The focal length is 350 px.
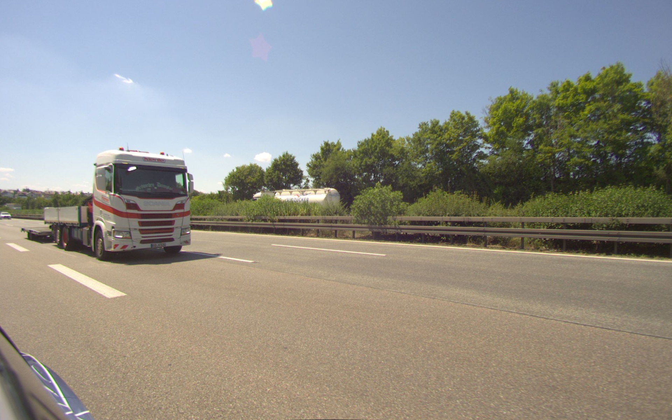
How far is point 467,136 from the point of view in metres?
39.0

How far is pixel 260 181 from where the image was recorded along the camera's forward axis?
200ft

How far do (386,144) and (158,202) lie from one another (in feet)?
119

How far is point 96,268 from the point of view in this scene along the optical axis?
963 cm

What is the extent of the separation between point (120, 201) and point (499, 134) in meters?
36.3

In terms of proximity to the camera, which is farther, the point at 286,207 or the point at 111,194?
the point at 286,207

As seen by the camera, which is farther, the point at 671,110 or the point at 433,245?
the point at 671,110

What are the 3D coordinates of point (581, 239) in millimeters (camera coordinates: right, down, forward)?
(8082, 970, 11249)

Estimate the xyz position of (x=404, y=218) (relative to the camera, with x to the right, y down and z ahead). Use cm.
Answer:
(336, 44, 1596)

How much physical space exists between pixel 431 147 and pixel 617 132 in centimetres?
1662

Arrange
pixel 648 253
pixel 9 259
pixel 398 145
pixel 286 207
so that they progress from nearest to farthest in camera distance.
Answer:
1. pixel 648 253
2. pixel 9 259
3. pixel 286 207
4. pixel 398 145

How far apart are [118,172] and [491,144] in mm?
38506

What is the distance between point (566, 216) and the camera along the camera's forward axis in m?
12.1

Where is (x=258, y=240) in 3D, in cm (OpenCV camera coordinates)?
(-384, 166, 1860)

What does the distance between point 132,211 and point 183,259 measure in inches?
129

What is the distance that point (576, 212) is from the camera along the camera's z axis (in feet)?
39.3

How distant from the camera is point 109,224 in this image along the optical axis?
39.9 ft

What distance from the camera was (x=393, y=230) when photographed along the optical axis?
635 inches

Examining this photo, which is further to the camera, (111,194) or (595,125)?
(595,125)

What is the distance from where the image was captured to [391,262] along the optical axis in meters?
9.95

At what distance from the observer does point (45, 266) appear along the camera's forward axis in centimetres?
1013

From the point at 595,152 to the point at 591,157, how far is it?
7.75 feet

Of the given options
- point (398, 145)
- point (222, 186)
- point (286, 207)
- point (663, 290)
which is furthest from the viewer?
point (222, 186)
